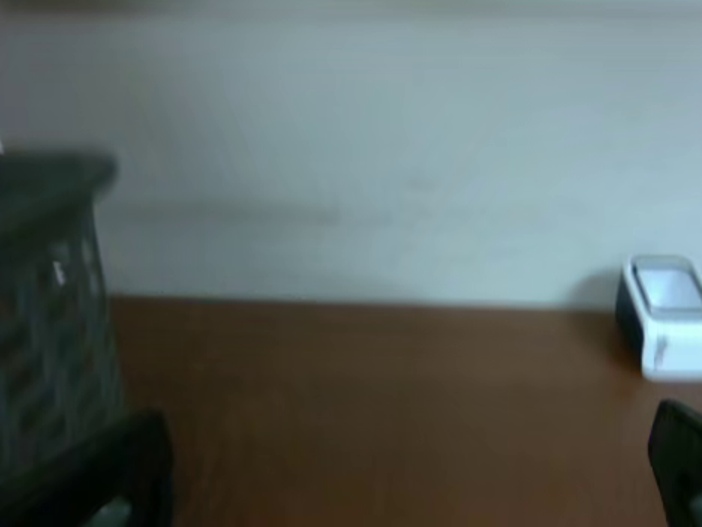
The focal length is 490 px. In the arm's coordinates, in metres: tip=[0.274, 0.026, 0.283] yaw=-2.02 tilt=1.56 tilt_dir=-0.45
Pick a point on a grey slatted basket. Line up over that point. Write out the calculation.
Grey slatted basket: pixel (27, 386)
Spot straight below the gripper: below the picture
Gap right in the picture ~ -0.215 m
Gap up in the picture ~ 0.136 m
Picture right, in the arm's axes = (cos(yaw), sin(yaw)) = (cos(-2.02), sin(-2.02)) = (-0.434, -0.901)
Picture up, in the arm's axes = (-sin(yaw), cos(yaw)) = (0.901, -0.434)
Move = gap right * picture right + gap up * picture up = -0.215 * (-0.434, -0.901) + 0.136 * (0.901, -0.434) = (0.216, 0.135) m
New position = tip + move = (0.274, 0.026) + (0.216, 0.135) = (0.490, 0.161) m
Distance to move = sqrt(0.216**2 + 0.135**2) = 0.255 m
Lined up to begin with (within 0.02 m)? 0.255 >= 0.02, so no
